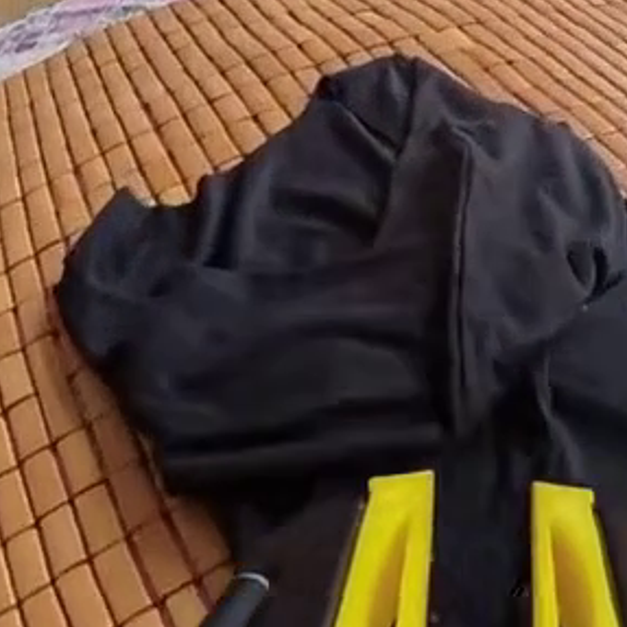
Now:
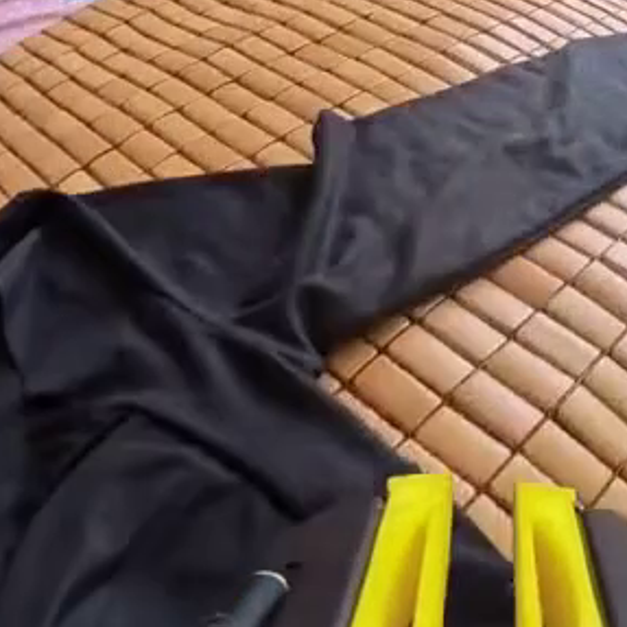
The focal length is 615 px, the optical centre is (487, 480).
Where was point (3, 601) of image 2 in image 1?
[422, 201]
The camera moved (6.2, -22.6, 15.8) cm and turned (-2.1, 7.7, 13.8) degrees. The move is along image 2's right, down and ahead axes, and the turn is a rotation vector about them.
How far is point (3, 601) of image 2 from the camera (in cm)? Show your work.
In image 1: (422, 201)
Lens distortion: too large to triangulate
Estimated depth ≈ 20.4 cm
